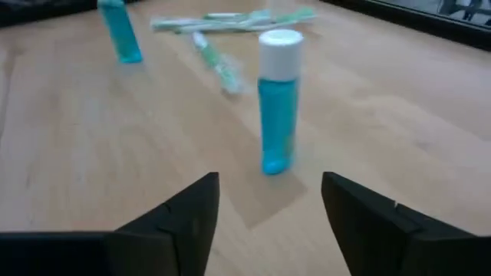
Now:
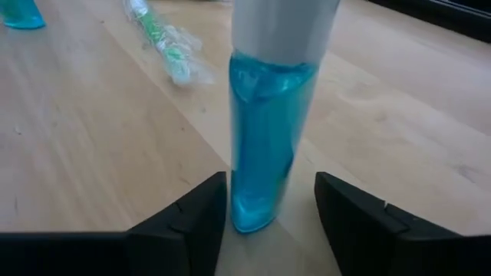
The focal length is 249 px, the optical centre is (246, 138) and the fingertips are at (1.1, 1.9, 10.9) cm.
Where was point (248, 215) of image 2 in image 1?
[270, 164]
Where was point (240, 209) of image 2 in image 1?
[265, 161]
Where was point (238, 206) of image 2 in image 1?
[264, 160]
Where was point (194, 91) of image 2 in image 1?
[241, 97]
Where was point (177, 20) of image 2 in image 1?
[227, 48]
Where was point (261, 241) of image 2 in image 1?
[279, 180]
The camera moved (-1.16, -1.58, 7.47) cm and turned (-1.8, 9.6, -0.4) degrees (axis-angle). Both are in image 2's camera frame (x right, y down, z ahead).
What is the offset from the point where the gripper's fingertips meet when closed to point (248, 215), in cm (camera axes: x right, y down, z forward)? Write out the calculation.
Match in image 1: (270, 164)
Lens distortion: small
Without the rotation = (270, 164) rotated by (1.8, -9.6, 0.4) degrees = (228, 156)
Parallax in y = 156 - 215 = -59 px
Pixels from centre = 156 - 138 = 18 px
Depth = (focal length * move down - pixels from centre * move ahead) / parallax = (249 * (-1.58) - 18 * 7.47) / (-59) = (-393.42 - 134.46) / (-59) = -527.88 / (-59) = 8.9 cm
Right of the camera = (x - centre x) * depth / focal length = (248 - 246) * 8.9 / 249 = 0.1 cm
Down from the camera = (y - centre y) * depth / focal length = (215 - 138) * 8.9 / 249 = 2.8 cm
From the fingertips = (right, down, depth) - fingertips = (0.1, 2.8, 8.9) - (1.1, 1.9, 10.9) = (-1.0, 0.9, -2.0) cm
Would closing now pinch that exact spot? yes
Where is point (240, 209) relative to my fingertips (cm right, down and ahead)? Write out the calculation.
Match in image 1: (265, 161)
Lens distortion: small
Without the rotation = (265, 161) rotated by (1.8, -9.6, 0.4) degrees = (223, 153)
Parallax in y = 153 - 209 = -56 px
Pixels from centre = 153 - 138 = 15 px
Depth = (focal length * move down - pixels from centre * move ahead) / parallax = (249 * (-1.58) - 15 * 7.47) / (-56) = (-393.42 - 112.05) / (-56) = -505.47 / (-56) = 9.0 cm
Right of the camera = (x - centre x) * depth / focal length = (240 - 246) * 9.0 / 249 = -0.2 cm
Down from the camera = (y - centre y) * depth / focal length = (209 - 138) * 9.0 / 249 = 2.6 cm
From the fingertips = (right, down, depth) - fingertips = (-0.2, 2.6, 9.0) - (1.1, 1.9, 10.9) = (-1.3, 0.7, -1.9) cm
Would closing now pinch that exact spot? yes
